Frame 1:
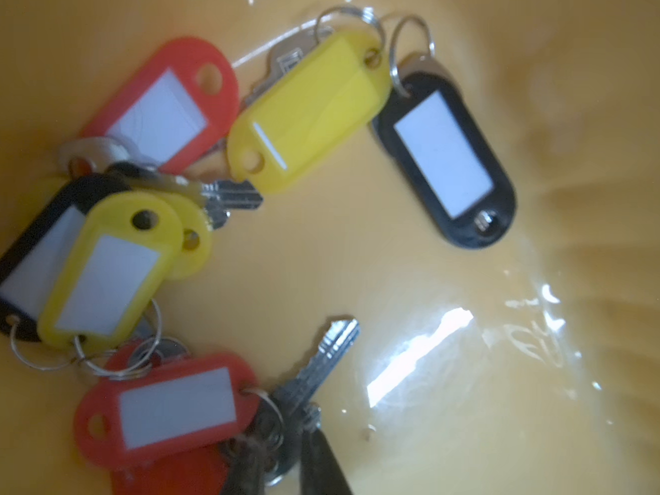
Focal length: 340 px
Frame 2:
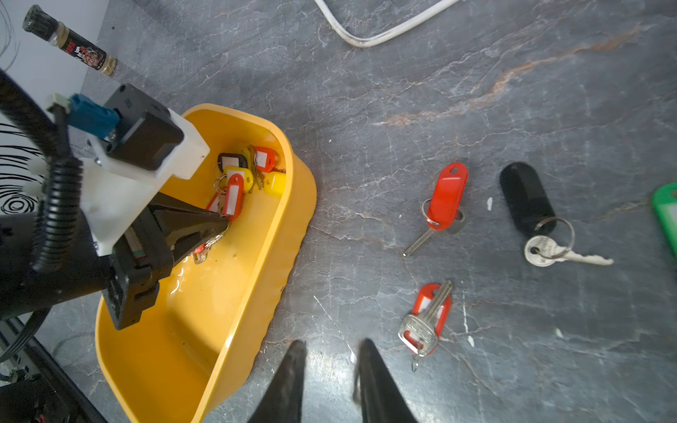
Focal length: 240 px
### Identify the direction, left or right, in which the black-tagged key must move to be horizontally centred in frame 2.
Left

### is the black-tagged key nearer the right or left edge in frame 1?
Left

